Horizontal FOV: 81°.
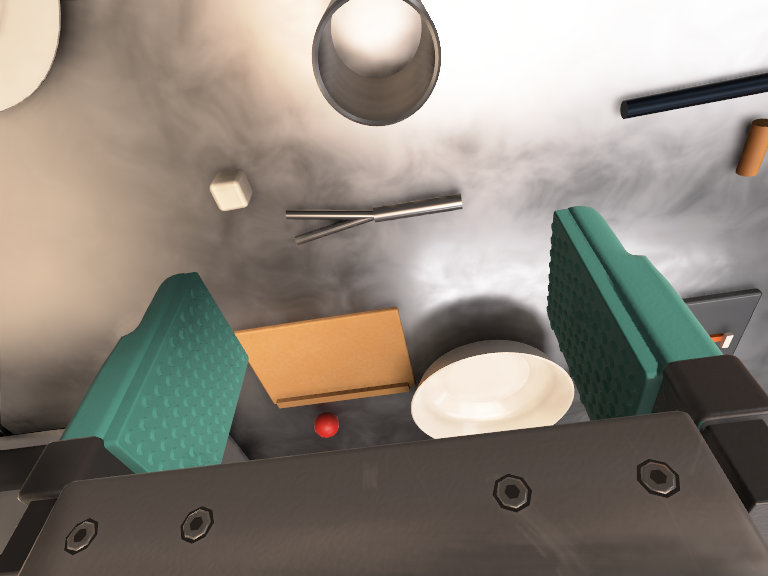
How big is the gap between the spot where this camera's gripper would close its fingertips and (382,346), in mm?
483

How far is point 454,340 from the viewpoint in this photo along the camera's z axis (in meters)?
0.614

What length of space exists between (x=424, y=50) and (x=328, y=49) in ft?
0.237

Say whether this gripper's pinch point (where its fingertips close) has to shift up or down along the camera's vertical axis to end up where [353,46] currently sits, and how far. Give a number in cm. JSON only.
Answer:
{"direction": "up", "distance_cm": 19.8}

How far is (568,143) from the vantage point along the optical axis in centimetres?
43.3

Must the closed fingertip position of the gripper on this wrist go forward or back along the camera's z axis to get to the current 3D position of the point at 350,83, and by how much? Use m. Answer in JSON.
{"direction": "forward", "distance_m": 0.226}

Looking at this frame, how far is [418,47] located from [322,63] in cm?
9.9

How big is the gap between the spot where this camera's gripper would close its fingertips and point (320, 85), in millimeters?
223

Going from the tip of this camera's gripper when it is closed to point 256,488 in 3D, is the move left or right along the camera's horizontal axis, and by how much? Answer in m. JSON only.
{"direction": "left", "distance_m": 0.017}

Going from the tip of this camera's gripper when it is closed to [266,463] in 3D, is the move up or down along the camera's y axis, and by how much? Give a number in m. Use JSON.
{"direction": "down", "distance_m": 0.025}

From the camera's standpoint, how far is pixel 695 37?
1.227ft

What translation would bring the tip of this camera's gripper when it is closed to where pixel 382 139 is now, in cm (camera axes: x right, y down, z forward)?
(-0.1, -14.1, 29.6)

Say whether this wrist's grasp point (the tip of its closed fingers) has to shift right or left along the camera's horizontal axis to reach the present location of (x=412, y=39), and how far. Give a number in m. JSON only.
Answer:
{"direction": "right", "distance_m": 0.024}

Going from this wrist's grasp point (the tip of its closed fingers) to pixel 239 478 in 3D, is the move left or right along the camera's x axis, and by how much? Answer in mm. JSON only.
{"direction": "left", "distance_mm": 20}

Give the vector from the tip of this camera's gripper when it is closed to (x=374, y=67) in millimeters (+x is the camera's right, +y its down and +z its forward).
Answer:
(-7, -186, 248)

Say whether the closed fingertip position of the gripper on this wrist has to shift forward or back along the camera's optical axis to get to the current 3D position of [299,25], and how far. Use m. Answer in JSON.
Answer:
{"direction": "forward", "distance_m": 0.232}

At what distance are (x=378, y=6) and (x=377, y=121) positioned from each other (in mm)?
105

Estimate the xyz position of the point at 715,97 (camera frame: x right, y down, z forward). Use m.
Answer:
(0.286, -0.164, 0.391)

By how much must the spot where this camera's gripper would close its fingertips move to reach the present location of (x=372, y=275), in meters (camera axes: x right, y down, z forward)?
(-0.013, -0.016, 0.405)

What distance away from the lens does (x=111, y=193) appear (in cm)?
46.0
